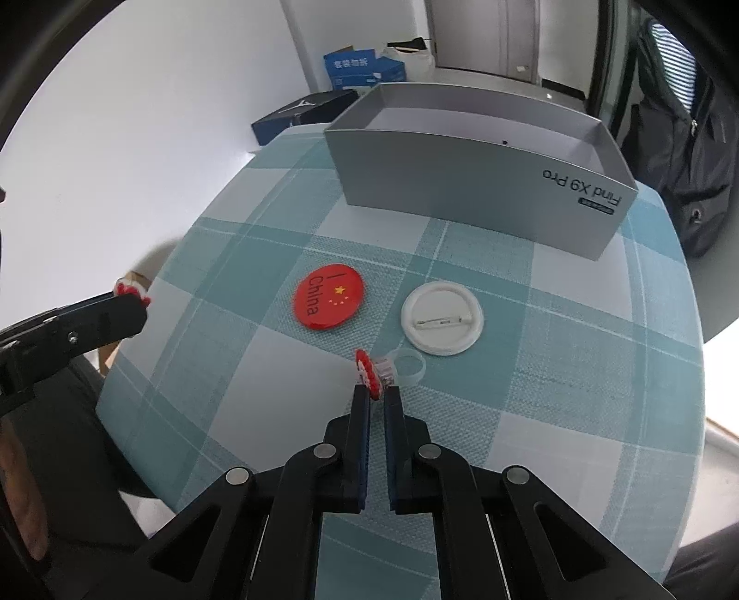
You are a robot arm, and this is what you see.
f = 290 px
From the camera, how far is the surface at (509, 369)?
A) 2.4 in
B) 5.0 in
B)
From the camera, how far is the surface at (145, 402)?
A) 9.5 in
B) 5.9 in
B)
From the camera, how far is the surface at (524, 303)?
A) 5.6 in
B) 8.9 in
A)
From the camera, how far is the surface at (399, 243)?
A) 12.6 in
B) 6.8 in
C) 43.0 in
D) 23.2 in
B)
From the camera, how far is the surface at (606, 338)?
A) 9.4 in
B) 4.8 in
B)
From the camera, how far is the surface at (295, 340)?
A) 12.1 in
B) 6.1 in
B)
